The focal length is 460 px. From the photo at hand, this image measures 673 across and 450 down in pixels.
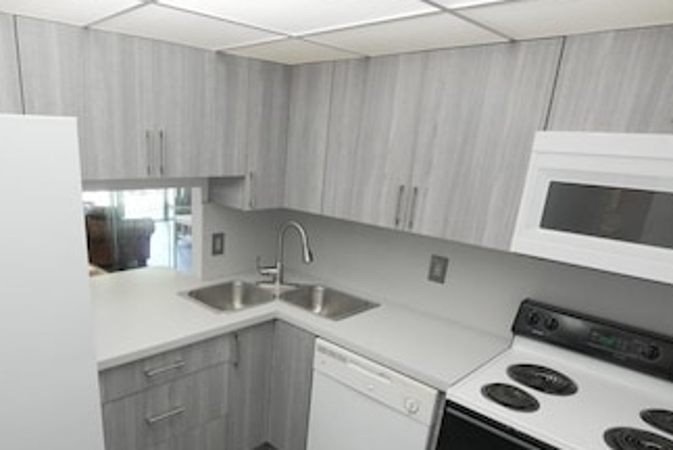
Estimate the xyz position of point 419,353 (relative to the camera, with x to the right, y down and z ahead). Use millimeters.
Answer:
(325, 558, 1979)

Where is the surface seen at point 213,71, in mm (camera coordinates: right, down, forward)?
(-606, -691, 2236)

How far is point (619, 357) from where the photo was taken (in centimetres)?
193

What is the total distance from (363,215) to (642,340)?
119 cm

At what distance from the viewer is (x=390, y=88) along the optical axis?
2.24 meters

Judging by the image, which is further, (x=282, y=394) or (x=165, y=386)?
(x=282, y=394)

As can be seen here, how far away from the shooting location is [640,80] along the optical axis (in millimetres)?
1676

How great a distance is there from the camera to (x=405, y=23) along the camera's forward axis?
174 centimetres

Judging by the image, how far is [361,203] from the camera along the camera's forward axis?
7.67 ft

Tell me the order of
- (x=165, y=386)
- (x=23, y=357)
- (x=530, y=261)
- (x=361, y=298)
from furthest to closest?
1. (x=361, y=298)
2. (x=530, y=261)
3. (x=165, y=386)
4. (x=23, y=357)

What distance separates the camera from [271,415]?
7.72ft

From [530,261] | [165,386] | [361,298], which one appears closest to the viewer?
[165,386]

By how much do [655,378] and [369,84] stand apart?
1636mm

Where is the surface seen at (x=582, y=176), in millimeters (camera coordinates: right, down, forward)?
(759, -128, 1720)

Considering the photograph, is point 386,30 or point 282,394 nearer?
point 386,30

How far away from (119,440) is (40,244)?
3.16 feet

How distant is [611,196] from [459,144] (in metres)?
0.57

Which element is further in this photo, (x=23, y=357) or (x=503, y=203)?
(x=503, y=203)

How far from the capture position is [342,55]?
2336 millimetres

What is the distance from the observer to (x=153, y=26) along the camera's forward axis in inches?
70.2

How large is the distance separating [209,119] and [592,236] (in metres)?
1.63

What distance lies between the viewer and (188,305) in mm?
2226

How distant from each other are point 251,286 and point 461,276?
3.73 feet
